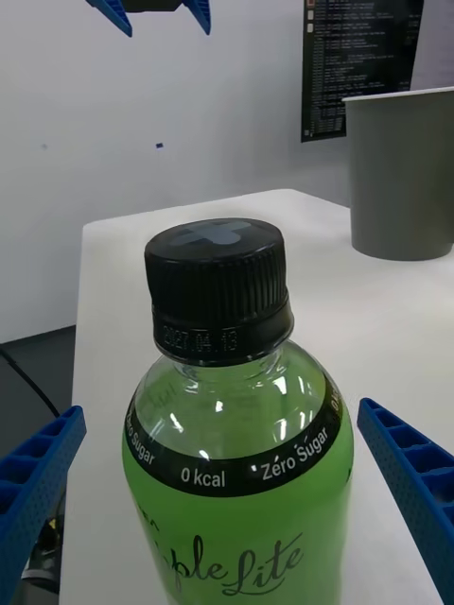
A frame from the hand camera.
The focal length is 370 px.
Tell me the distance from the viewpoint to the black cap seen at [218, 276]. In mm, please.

68

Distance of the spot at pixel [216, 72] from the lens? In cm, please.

166.7

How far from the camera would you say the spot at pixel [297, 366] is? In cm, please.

9.0

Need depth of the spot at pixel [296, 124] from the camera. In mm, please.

1899

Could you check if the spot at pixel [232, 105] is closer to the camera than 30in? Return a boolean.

false

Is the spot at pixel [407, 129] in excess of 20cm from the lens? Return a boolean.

true

